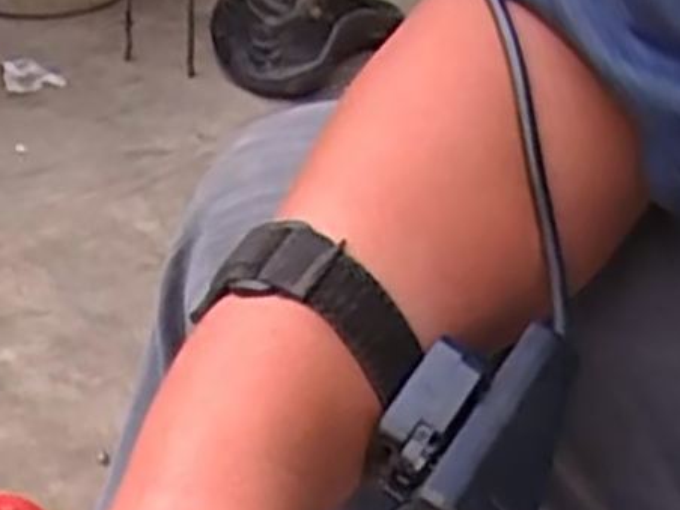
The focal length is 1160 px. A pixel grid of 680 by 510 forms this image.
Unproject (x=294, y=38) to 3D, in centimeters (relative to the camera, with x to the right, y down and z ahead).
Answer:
(-5.0, -23.2, 125.5)

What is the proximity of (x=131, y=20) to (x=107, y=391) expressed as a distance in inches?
21.61

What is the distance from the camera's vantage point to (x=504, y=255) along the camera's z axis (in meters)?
0.331

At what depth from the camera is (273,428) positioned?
27.7cm

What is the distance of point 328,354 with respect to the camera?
296 millimetres

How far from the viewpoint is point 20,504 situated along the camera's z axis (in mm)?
785

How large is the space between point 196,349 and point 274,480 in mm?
46

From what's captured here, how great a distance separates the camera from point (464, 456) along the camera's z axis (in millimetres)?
291

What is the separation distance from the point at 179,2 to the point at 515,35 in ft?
3.375

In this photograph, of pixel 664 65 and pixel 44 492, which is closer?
pixel 664 65

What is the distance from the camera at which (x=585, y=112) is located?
0.347m

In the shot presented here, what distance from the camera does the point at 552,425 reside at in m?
0.310

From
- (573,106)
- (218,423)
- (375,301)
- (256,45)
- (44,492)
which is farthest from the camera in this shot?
(256,45)

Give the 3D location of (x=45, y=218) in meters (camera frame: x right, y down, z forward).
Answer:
(-0.291, -0.036, 1.138)

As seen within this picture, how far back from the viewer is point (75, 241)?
1122 millimetres

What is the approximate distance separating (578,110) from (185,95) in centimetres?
97.6

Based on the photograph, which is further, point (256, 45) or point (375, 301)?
point (256, 45)

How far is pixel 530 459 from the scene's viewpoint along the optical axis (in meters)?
0.301

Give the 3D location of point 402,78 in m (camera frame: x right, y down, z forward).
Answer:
(0.018, -0.052, 0.348)

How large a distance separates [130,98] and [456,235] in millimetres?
1022

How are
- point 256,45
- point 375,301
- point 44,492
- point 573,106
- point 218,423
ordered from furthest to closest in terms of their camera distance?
1. point 256,45
2. point 44,492
3. point 573,106
4. point 375,301
5. point 218,423

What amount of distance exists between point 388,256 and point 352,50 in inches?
39.86

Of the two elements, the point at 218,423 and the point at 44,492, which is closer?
the point at 218,423
